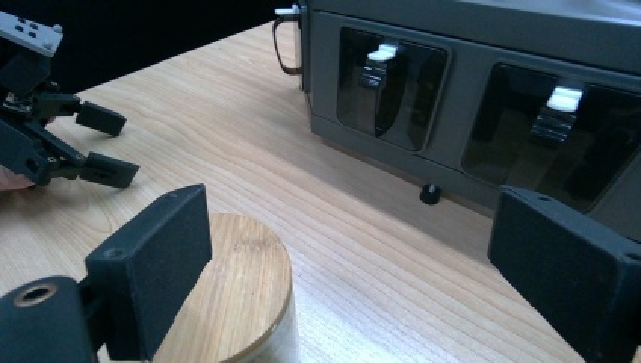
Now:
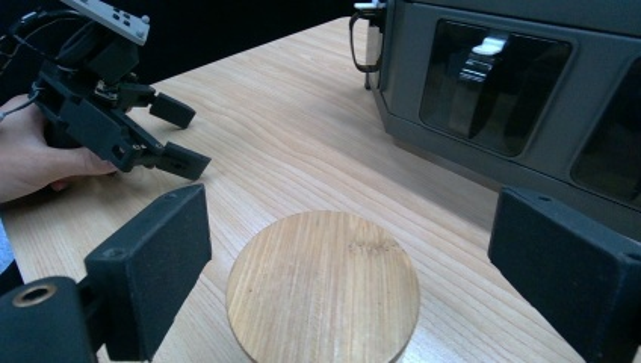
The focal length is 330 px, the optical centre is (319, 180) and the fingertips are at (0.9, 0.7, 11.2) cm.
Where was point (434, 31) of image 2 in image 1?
[339, 37]
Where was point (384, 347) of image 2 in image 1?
[251, 331]
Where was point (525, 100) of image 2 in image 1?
[419, 101]
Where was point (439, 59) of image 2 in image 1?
[346, 64]
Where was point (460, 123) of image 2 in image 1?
[366, 122]
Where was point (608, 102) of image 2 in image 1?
[480, 101]
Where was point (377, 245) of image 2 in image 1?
[260, 242]
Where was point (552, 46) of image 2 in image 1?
[433, 52]
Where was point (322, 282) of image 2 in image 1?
[205, 279]
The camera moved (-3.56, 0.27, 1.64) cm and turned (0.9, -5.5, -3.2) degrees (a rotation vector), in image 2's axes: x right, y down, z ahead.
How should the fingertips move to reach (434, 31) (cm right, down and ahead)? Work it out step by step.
Same point in image 1: (339, 37)
Lens distortion: small
Without the rotation = (339, 37) rotated by (-0.9, 5.5, 3.2) degrees = (379, 44)
Shift in x = 379 - 434 = -55 px
Pixels from centre = 379 - 319 = 60 px
Depth = (focal length * move right - pixels from centre * move ahead) / shift = (330 * (-3.56) - 60 * 1.64) / (-55) = (-1174.8 - 98.4) / (-55) = -1273.2 / (-55) = 23.1 cm
Right of the camera: about 8.1 cm
Down from the camera: about -10.6 cm
From the fingertips = (right, down, depth) - fingertips = (8.1, -10.6, 23.1) - (0.9, 0.7, 11.2) = (7.2, -11.3, 11.9) cm
Would closing now pinch that exact spot? no
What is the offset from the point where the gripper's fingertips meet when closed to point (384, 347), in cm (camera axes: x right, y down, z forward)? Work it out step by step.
Same point in image 1: (251, 331)
Lens distortion: small
Without the rotation = (251, 331) rotated by (-0.9, 5.5, 3.2) degrees = (275, 332)
Shift in x = 275 - 384 = -109 px
Pixels from centre = 275 - 319 = -44 px
Depth = (focal length * move right - pixels from centre * move ahead) / shift = (330 * (-3.56) - (-44) * 1.64) / (-109) = (-1174.8 - (-72.16)) / (-109) = -1102.64 / (-109) = 10.1 cm
Right of the camera = (x - centre x) * depth / focal length = (384 - 319) * 10.1 / 330 = 2.0 cm
Down from the camera = (y - centre y) * depth / focal length = (347 - 180) * 10.1 / 330 = 5.1 cm
From the fingertips = (right, down, depth) - fingertips = (2.0, 5.1, 10.1) - (0.9, 0.7, 11.2) = (1.1, 4.4, -1.1) cm
Would closing now pinch that exact spot? no
